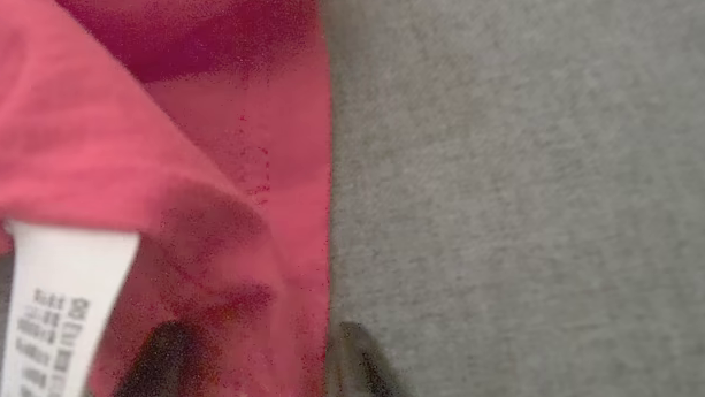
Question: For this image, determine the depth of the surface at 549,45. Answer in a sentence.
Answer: Along the camera's viewing axis, the surface at 549,45 is 12.5 cm out.

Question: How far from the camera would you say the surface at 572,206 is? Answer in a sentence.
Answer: The surface at 572,206 appears at a camera distance of 11.2 cm.

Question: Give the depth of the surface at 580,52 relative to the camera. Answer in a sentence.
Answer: The range from the camera to the surface at 580,52 is 12.4 cm.

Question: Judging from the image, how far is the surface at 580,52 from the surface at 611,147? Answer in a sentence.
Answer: The distance from the surface at 580,52 to the surface at 611,147 is 2.1 cm.

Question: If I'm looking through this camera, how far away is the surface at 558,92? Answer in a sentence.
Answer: Looking through the camera, the surface at 558,92 is about 12.1 cm away.

